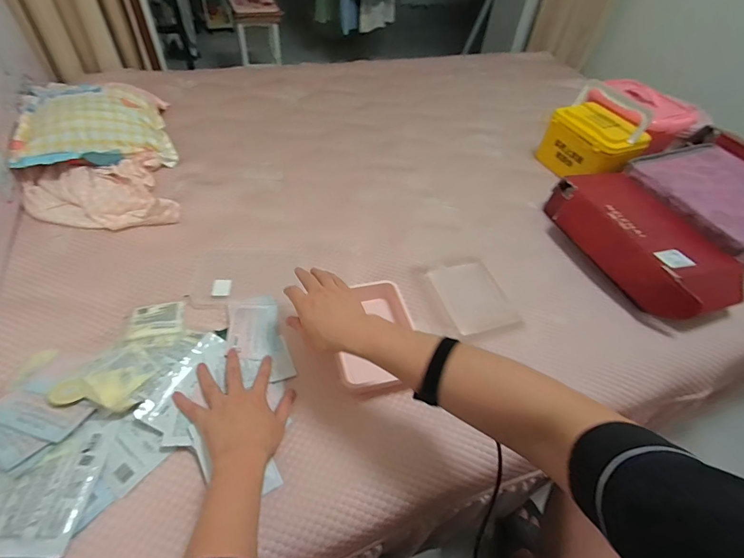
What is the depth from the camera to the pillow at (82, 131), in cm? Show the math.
Edges: (8, 158), (178, 156)
Actual size across the line of sight ≈ 42.5 cm
Apparent size = sqrt((178 - 8)^2 + (158 - 156)^2) = 170 px
Focal length ≈ 380 px
Distance from the camera = focal length * actual size / apparent size = 380 * 42.5 / 170 = 95.0 cm
